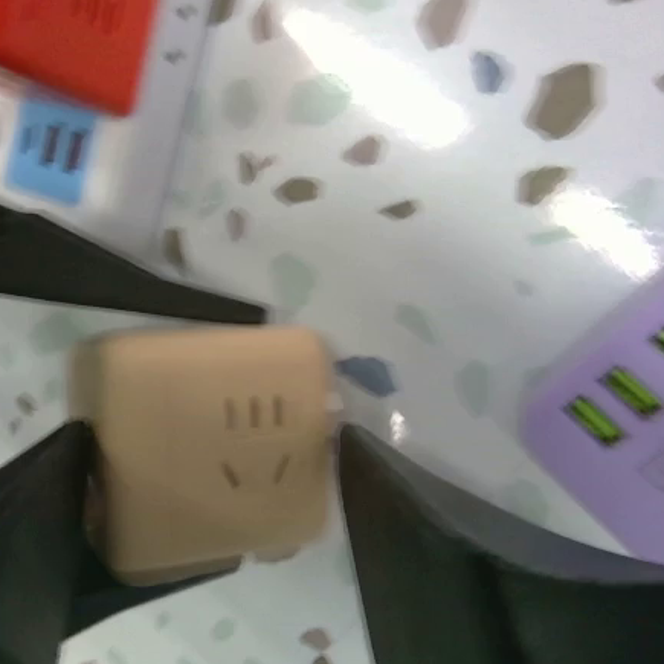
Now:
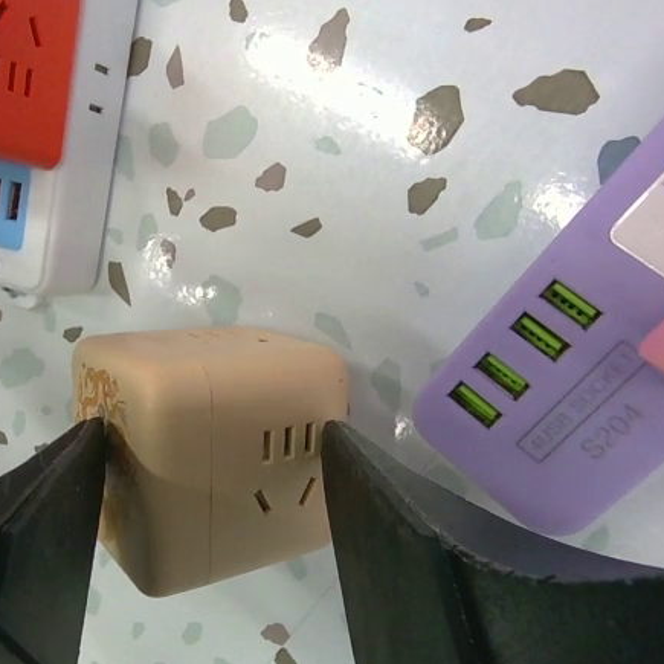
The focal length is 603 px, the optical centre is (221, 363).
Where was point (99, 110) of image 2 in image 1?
[174, 60]
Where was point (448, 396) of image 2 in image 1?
[560, 408]
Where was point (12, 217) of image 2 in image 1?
[70, 170]
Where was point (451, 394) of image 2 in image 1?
[565, 407]
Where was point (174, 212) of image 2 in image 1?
[246, 181]
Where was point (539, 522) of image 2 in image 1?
[654, 556]
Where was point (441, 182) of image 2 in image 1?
[560, 172]
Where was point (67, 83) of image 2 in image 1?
[149, 24]
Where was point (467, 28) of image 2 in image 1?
[612, 0]
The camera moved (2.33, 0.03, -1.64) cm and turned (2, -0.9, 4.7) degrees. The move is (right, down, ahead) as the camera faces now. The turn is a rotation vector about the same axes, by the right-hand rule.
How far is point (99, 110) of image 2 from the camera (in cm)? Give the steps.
Same point in image 1: (174, 60)
Lens distortion: small
With the camera's turn undone = (174, 60) rotated by (-2, 0.9, -4.7) degrees = (161, 91)
Parallax in x = 161 − 99 = 62 px
Pixels from centre = 161 − 221 = -60 px
Depth = (focal length × move right − pixels from centre × move ahead) ÷ parallax = (603 × 2.33 − (-60) × (-1.64)) ÷ 62 = (1404.99 − 98.4) ÷ 62 = 1306.59 ÷ 62 = 21.1 cm
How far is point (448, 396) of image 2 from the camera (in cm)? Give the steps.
Same point in image 1: (560, 408)
Lens distortion: small
With the camera's turn undone = (560, 408) rotated by (-2, 0.9, -4.7) degrees = (577, 401)
Parallax in x = 577 − 448 = 129 px
Pixels from centre = 577 − 221 = 356 px
Depth = (focal length × move right − pixels from centre × move ahead) ÷ parallax = (603 × 2.33 − 356 × (-1.64)) ÷ 129 = (1404.99 − (-583.84)) ÷ 129 = 1988.83 ÷ 129 = 15.4 cm
